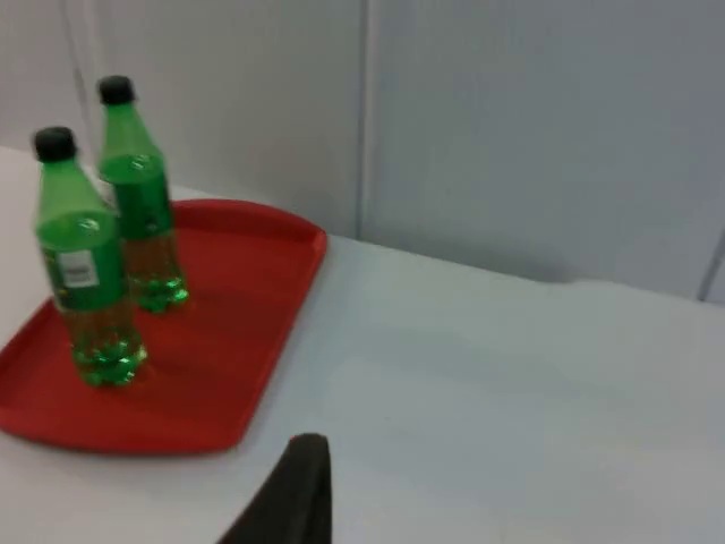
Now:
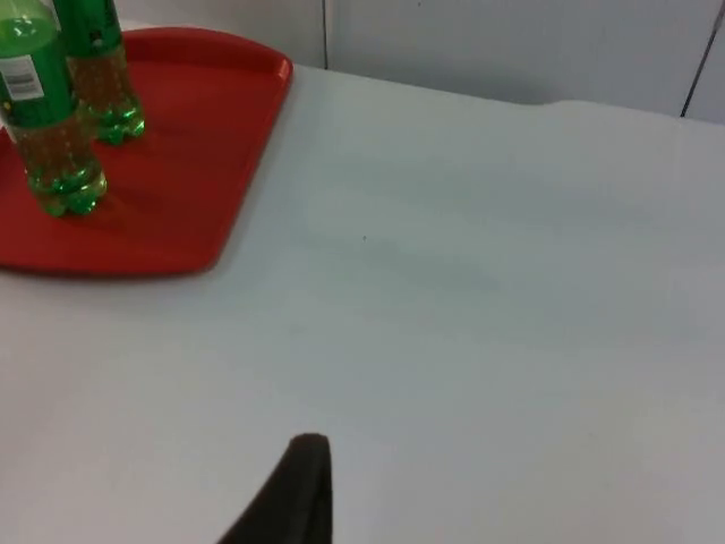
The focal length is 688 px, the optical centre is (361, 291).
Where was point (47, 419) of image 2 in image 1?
out of view
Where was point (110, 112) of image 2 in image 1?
[155, 282]
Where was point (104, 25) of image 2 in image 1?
[159, 212]
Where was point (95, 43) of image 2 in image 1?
[149, 227]
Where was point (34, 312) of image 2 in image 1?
[64, 487]
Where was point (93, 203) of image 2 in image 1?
[130, 373]
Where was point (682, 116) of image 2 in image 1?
[702, 299]
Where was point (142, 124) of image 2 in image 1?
[184, 292]
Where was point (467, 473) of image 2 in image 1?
out of view
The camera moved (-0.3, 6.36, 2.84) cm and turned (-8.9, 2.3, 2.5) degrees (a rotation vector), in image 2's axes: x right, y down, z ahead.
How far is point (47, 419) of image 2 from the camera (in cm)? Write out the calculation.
Match in image 1: out of view, so can't triangulate
Depth ≈ 46.5 cm
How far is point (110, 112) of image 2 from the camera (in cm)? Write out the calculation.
Match in image 1: (155, 282)
Lens distortion: small
With the camera's turn undone = (155, 282) rotated by (8.9, -2.3, -2.5) degrees = (119, 183)
Parallax in y = 183 - 112 = 71 px
Pixels from centre = 183 - 291 = -108 px
Depth = (focal length × move down - pixels from centre × move ahead) / parallax = (688 × 6.36 - (-108) × 2.84) / 71 = (4375.68 - (-306.72)) / 71 = 4682.4 / 71 = 65.9 cm
